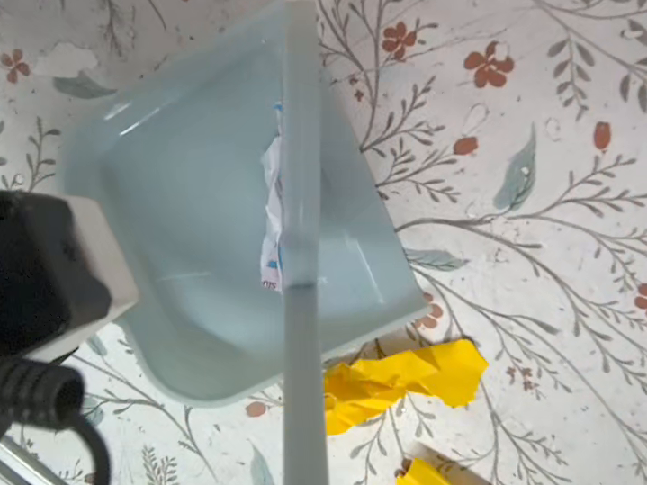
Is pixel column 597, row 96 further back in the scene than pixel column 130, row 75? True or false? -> false
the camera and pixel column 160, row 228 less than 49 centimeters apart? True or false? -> true
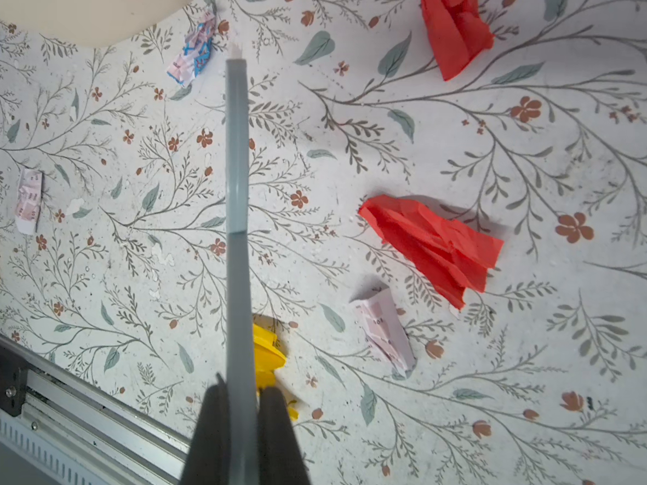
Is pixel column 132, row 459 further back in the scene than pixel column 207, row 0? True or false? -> true
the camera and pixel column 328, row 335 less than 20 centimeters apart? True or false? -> false
